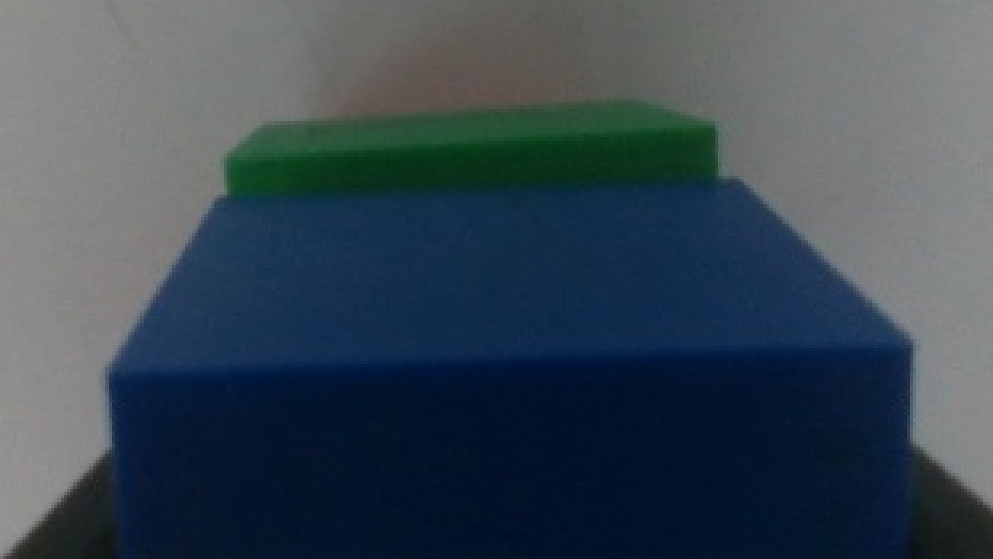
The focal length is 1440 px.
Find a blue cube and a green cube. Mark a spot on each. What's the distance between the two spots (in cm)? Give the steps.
Blue cube: at (515, 464), depth ≈ 9.8 cm
Green cube: at (474, 151), depth ≈ 20.3 cm
Gap in the image plane ≈ 2.4 cm
Depth gap = 20.3 - 9.8 = 10.5 cm
Distance = √(gap in the image plane² + depth gap²) = √(2.4² + 10.5²) = 10.8 cm
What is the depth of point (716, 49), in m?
0.240
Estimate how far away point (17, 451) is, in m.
0.246
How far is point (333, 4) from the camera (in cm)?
23.6
